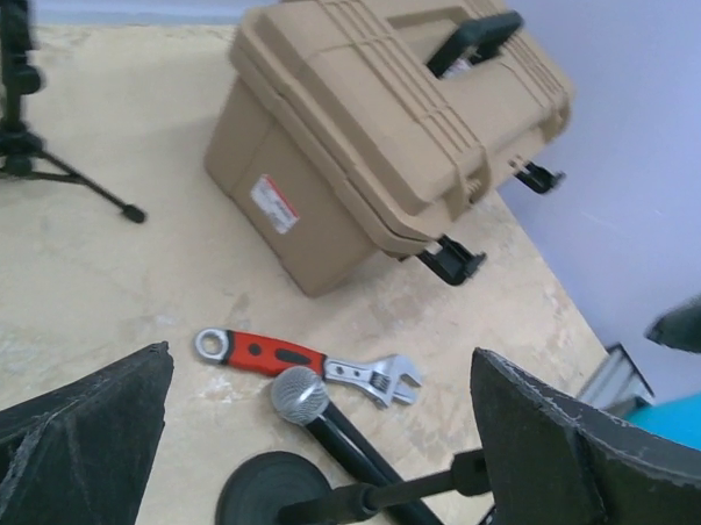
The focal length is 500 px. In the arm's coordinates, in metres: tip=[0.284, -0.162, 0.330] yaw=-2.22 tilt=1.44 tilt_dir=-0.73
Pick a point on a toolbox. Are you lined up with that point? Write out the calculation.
Toolbox: at (397, 106)
Spot straight below the gripper: (134, 505)
Offset right in the image ~ 0.109 m
Offset up in the image ~ 0.286 m
Image right, in the arm's axes = (cos(yaw), sin(yaw)) = (cos(-2.22), sin(-2.22)) = (-0.605, -0.797)
Image up, in the arm's axes = (-sin(yaw), cos(yaw)) = (0.797, -0.605)
Move = offset right * image right + offset up * image up = 0.109 * (-0.605, -0.797) + 0.286 * (0.797, -0.605) = (0.162, -0.260) m
Goal = tip + move = (0.284, -0.162) + (0.162, -0.260) = (0.446, -0.422) m
Distance to move = sqrt(0.162**2 + (-0.260)**2) = 0.306 m
Lined up (within 0.02 m)? 0.306 >= 0.02, so no
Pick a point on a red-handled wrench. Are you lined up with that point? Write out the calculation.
Red-handled wrench: at (249, 352)
Spot straight below the gripper: (134, 505)
Offset right in the image ~ 0.072 m
Offset up in the image ~ 0.136 m
Image right, in the arm's axes = (cos(yaw), sin(yaw)) = (cos(-2.22), sin(-2.22)) = (-0.605, -0.797)
Image up, in the arm's axes = (-sin(yaw), cos(yaw)) = (0.797, -0.605)
Move = offset right * image right + offset up * image up = 0.072 * (-0.605, -0.797) + 0.136 * (0.797, -0.605) = (0.065, -0.140) m
Goal = tip + move = (0.284, -0.162) + (0.065, -0.140) = (0.349, -0.302) m
Distance to move = sqrt(0.065**2 + (-0.140)**2) = 0.154 m
Lined up (within 0.02 m)? 0.154 >= 0.02, so no
